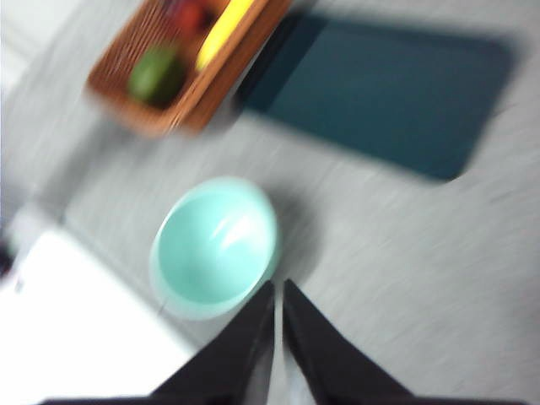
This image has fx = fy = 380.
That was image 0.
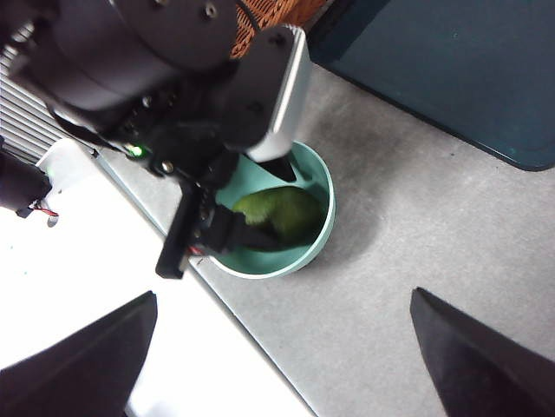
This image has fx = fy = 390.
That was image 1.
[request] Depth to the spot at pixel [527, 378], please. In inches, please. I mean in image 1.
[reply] 3
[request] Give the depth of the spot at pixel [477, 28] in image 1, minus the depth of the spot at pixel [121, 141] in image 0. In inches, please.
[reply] -7
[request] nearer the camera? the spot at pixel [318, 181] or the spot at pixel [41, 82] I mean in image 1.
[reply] spot at pixel [41, 82]
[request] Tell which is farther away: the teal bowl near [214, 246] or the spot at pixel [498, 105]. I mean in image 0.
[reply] teal bowl near [214, 246]
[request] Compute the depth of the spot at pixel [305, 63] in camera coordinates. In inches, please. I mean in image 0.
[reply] 17
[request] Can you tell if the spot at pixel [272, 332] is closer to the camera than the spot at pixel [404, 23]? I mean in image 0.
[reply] Yep
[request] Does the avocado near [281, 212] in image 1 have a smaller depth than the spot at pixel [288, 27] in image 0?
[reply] Yep
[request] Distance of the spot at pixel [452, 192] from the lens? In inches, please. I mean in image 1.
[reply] 12
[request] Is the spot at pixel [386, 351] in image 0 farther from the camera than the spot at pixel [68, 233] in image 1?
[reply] Nope
